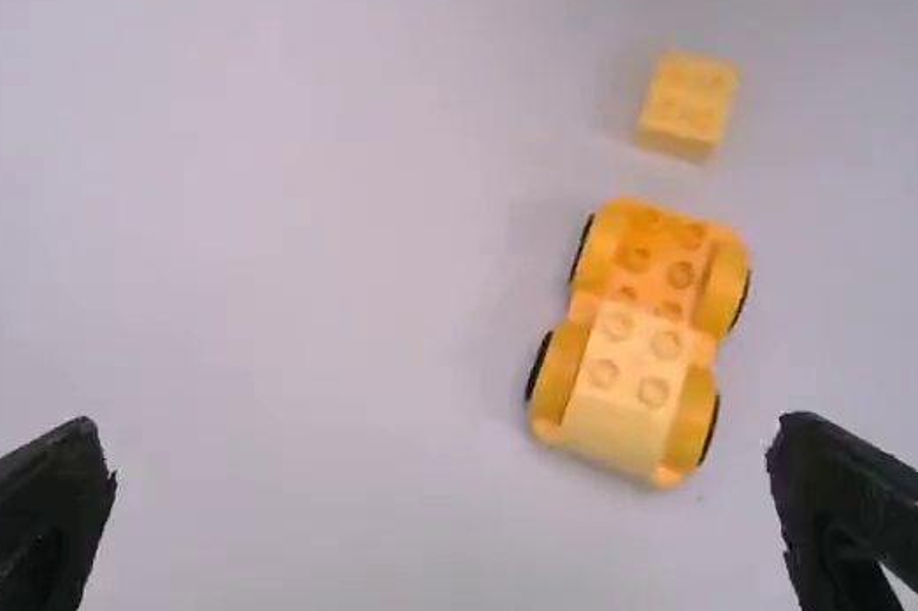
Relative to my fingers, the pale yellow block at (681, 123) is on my right.
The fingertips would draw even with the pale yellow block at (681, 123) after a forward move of 19 centimetres.
